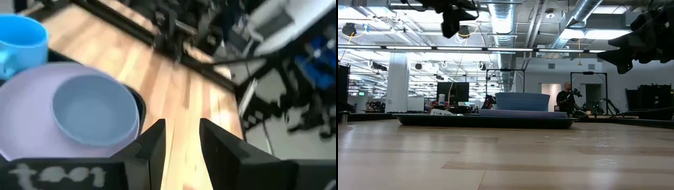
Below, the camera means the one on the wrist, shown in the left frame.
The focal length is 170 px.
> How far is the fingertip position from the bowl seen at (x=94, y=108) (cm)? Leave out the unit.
31.3
